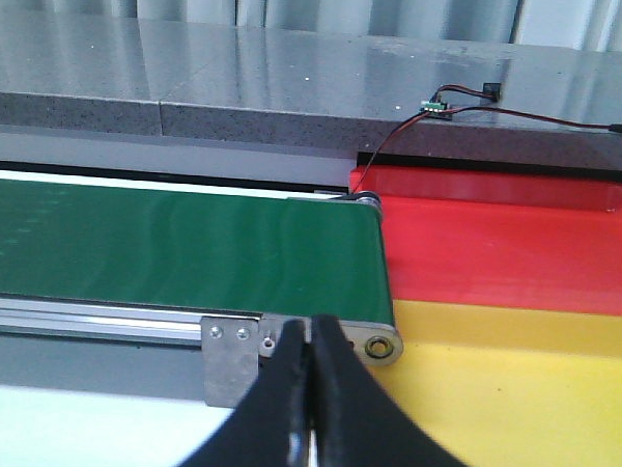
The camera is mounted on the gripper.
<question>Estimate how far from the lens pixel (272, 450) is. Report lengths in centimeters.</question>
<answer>The depth is 6.7 cm.</answer>
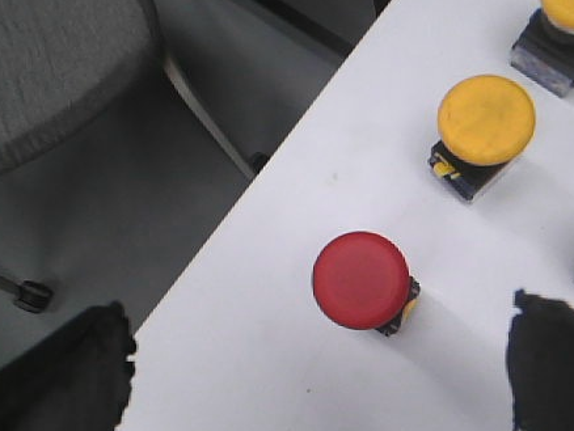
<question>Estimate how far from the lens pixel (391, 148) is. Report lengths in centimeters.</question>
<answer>The depth is 33.5 cm.</answer>
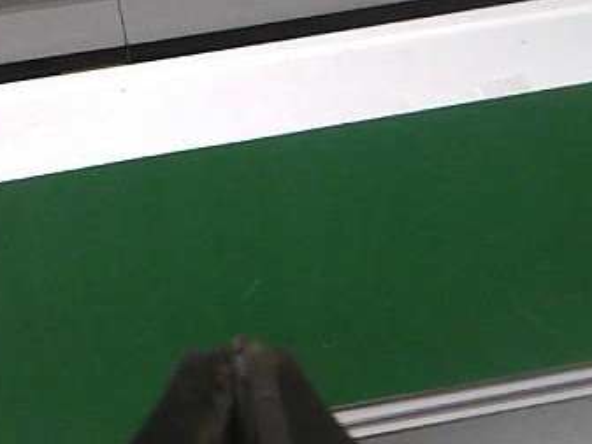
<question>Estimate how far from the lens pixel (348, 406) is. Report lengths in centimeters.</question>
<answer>The depth is 31.6 cm.</answer>
